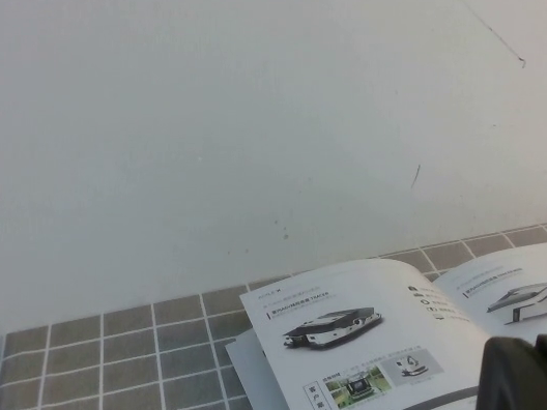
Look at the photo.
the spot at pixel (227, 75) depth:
52.3cm.
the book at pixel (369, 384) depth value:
44.1cm.
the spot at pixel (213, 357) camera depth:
53.6cm.
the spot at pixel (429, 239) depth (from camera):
68.4cm.
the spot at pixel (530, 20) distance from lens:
57.9cm.
